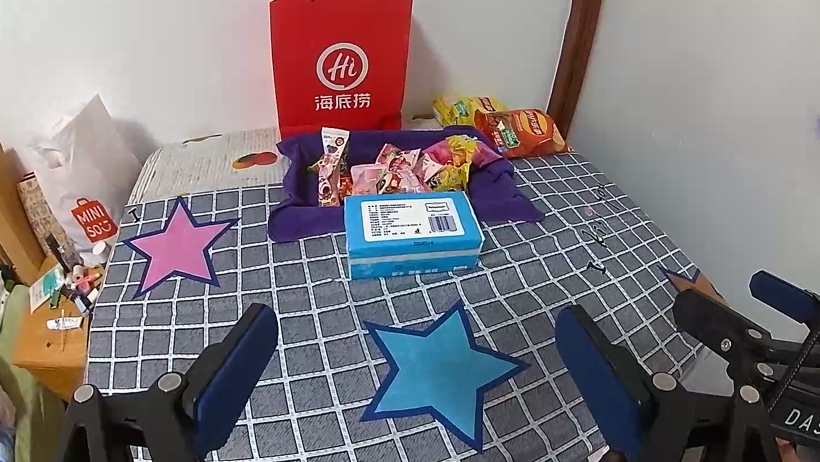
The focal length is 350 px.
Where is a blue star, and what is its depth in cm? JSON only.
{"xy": [443, 375], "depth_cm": 31.8}
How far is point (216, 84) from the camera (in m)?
0.568
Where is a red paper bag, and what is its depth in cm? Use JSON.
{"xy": [338, 45], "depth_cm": 50.1}
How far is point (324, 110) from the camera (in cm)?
57.3
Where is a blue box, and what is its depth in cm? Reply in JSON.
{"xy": [395, 234], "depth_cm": 38.9}
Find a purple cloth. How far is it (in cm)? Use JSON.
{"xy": [497, 200], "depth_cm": 49.6}
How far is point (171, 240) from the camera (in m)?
0.405
